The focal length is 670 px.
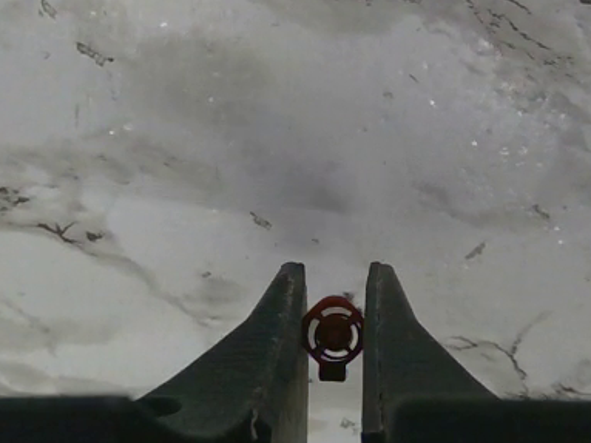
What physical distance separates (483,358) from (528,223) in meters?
0.05

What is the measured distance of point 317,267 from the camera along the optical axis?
0.17m

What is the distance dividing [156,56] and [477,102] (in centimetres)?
7.0

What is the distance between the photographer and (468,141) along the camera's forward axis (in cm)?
15.1

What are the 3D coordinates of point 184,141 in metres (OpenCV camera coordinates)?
(-0.024, -0.018, 0.153)

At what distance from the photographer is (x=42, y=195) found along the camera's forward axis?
6.40 inches

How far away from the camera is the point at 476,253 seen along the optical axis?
6.68 inches

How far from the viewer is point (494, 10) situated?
133mm

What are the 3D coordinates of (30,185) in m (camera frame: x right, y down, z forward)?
(-0.060, -0.008, 0.161)

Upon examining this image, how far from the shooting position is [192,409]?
0.248 ft

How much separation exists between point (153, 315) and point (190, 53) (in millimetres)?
76

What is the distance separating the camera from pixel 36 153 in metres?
0.16

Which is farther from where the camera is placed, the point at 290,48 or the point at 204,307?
the point at 204,307

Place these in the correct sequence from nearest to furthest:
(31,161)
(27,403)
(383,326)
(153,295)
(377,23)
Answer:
(27,403)
(383,326)
(377,23)
(31,161)
(153,295)

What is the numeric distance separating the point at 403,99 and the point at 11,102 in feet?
0.28

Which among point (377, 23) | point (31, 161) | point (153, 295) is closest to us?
point (377, 23)

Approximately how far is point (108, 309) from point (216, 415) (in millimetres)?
118

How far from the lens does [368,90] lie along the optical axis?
0.472 feet

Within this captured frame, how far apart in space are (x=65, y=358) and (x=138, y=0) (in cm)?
10.6

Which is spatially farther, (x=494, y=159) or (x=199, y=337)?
(x=199, y=337)

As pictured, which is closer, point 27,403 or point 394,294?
point 27,403

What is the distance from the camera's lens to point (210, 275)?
0.18 meters

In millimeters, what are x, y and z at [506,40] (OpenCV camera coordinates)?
(45, -38, 136)
